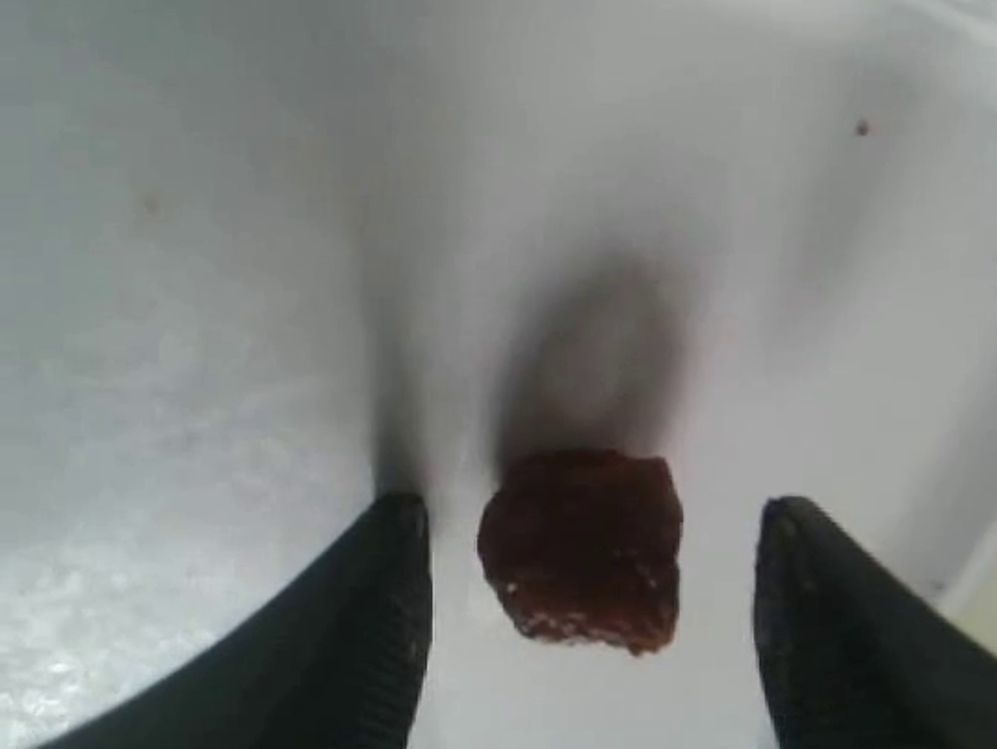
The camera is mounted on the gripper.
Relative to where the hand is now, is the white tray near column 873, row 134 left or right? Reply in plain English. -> To line up with the white tray, the gripper must shift right.
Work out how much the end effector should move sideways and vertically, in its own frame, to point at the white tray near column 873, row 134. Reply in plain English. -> Aligning the claw with the white tray near column 873, row 134 in the tool frame takes 1.4 inches to the right and 2.0 inches up.
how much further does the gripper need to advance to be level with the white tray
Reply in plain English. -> The axial distance from the jaws to the white tray is 0.5 inches.
